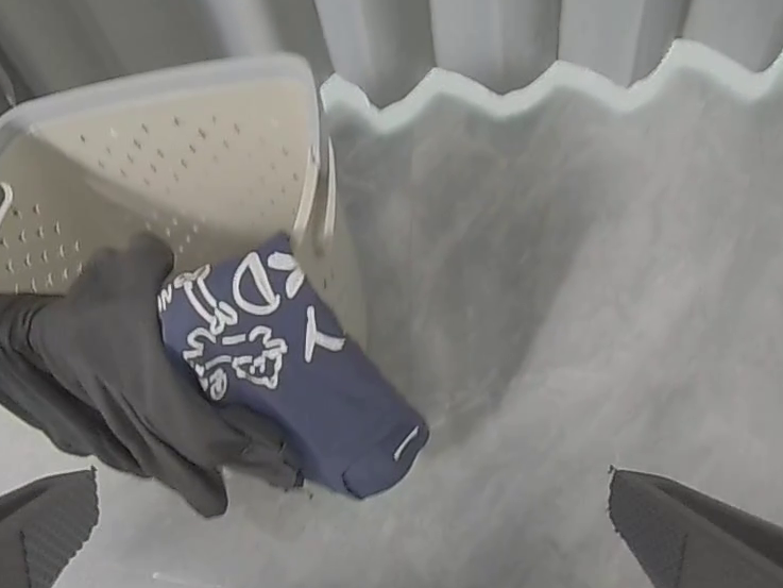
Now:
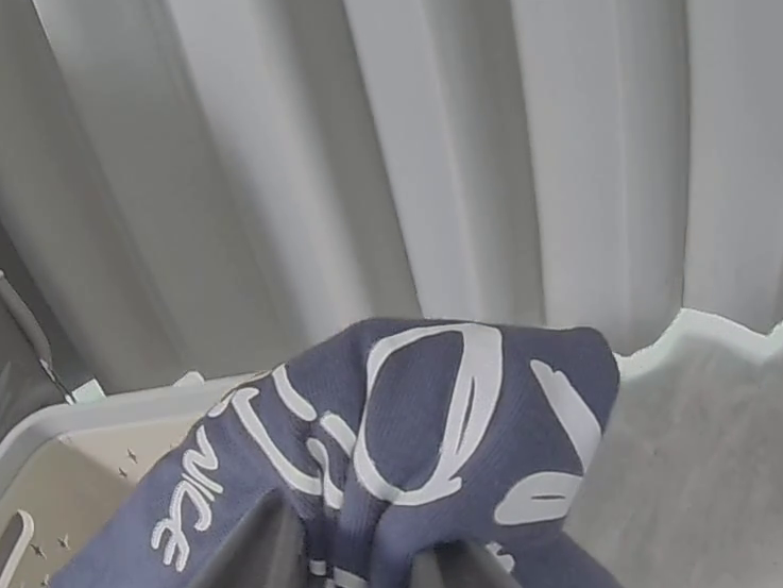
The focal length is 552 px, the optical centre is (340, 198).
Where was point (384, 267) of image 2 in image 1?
[291, 3]
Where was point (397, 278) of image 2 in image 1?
[304, 13]
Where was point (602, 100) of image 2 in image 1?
out of view
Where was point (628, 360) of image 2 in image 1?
[500, 100]
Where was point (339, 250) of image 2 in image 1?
out of view
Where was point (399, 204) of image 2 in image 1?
out of view
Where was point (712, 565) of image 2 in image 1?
[537, 255]
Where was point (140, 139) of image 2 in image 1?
out of view
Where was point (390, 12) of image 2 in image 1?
out of view
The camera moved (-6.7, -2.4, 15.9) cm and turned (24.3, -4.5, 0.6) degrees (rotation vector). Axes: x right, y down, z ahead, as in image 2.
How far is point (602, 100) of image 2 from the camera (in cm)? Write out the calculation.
Match in image 1: out of view, so can't triangulate
Depth: about 55.8 cm
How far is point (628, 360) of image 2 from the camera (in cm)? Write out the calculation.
Match in image 1: (500, 100)
Lens distortion: too large to triangulate
Depth: about 70.8 cm
